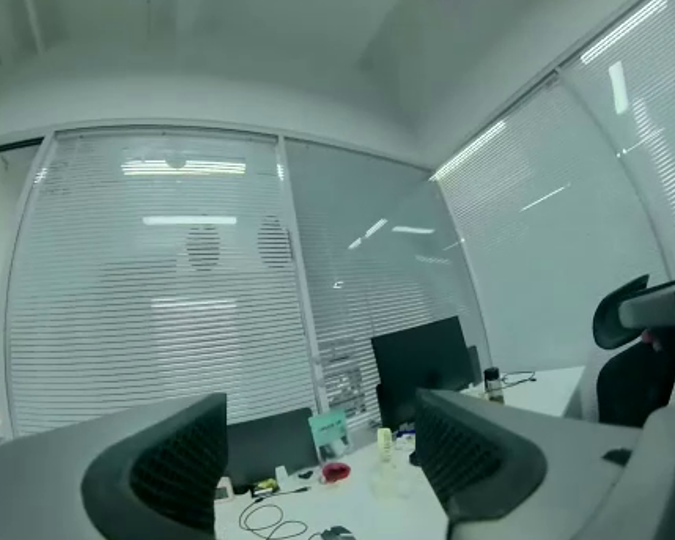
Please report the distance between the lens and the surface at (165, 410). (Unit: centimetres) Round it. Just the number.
6

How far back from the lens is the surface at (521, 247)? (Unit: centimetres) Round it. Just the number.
140

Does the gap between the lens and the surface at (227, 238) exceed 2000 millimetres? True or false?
False

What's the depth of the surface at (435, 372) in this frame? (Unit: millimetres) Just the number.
1061

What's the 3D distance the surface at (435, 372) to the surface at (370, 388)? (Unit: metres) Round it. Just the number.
0.33

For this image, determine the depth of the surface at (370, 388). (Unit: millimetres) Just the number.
1069

